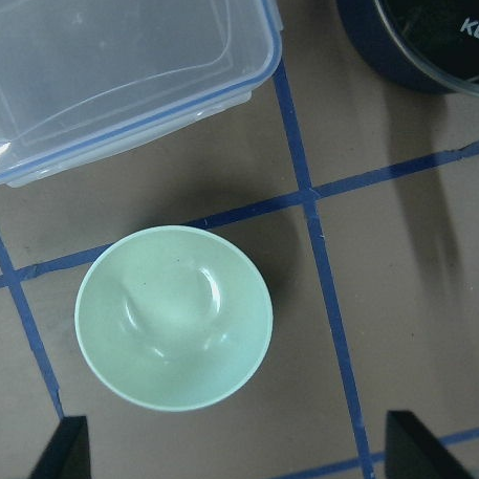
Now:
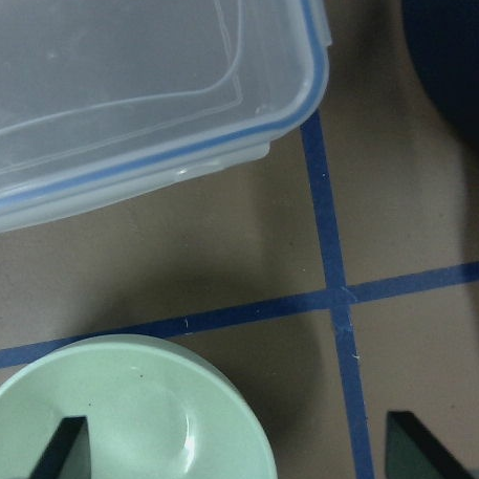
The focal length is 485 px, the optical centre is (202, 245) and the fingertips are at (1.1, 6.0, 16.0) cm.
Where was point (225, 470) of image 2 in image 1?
[239, 315]
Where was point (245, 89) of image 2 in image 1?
[235, 59]
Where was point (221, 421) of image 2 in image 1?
[234, 281]
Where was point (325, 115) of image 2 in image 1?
[288, 69]
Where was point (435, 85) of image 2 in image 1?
[359, 44]
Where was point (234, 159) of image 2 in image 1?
[230, 103]
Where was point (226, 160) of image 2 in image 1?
[226, 104]
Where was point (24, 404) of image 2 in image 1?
[105, 280]
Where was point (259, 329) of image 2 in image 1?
[255, 222]
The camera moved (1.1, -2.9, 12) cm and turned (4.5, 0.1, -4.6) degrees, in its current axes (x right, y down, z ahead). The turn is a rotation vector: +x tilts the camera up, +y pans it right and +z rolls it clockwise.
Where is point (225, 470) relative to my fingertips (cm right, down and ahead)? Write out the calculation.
Match in image 1: (239, 315)
Lens distortion: small
Without the rotation = (239, 315) rotated by (-4.5, -0.1, 4.6) degrees = (231, 357)
Parallax in y = 357 − 470 = -113 px
Pixels from centre = 357 − 245 = 112 px
Depth = (focal length × move down − pixels from centre × move ahead) ÷ parallax = (485 × (-2.9) − 112 × 12) ÷ (-113) = (-1406.5 − 1344) ÷ (-113) = -2750.5 ÷ (-113) = 24.3 cm
Right of the camera = (x − centre x) × depth ÷ focal length = (225 − 202) × 24.3 ÷ 485 = 1.2 cm
Down from the camera = (y − centre y) × depth ÷ focal length = (470 − 245) × 24.3 ÷ 485 = 11.3 cm
Offset = (right, down, depth) − fingertips = (1.2, 11.3, 24.3) − (1.1, 6.0, 16.0) = (0.1, 5.3, 8.3) cm
Would closing now pinch that exact spot? no
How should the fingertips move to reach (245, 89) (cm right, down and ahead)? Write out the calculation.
Match in image 1: (235, 59)
Lens distortion: small, but there's too little parallax to triangulate reliably
Estimated depth ≈ 23.0 cm
Right of the camera = (x − centre x) × depth ÷ focal length = (245 − 202) × 23.0 ÷ 485 = 2.0 cm
Down from the camera = (y − centre y) × depth ÷ focal length = (89 − 245) × 23.0 ÷ 485 = -7.4 cm
Offset = (right, down, depth) − fingertips = (2.0, -7.4, 23.0) − (1.1, 6.0, 16.0) = (0.9, -13.4, 7.0) cm
Would closing now pinch that exact spot? no
